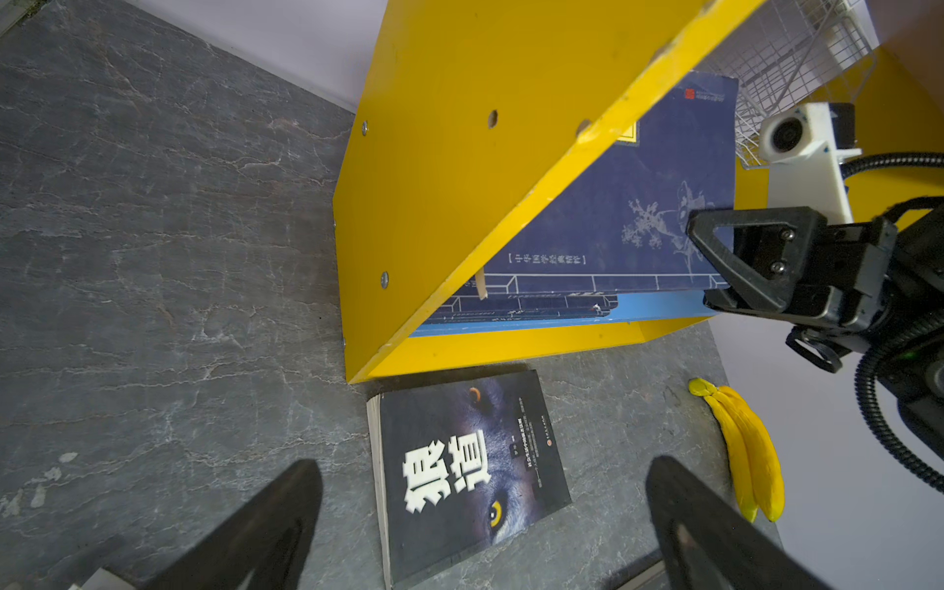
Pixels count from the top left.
> The gripper stays where it is. In which sideways direction in the picture should the tilted navy book @ 612,214 be moved to line up with it?
left
> In the camera image, is the black wolf-cover book @ 470,470 up or down from the tilted navy book @ 612,214?
down
> i need to know: does the tilted navy book @ 612,214 go farther from the camera or closer to the camera when it's moved to the black wolf-cover book @ 470,470?
farther
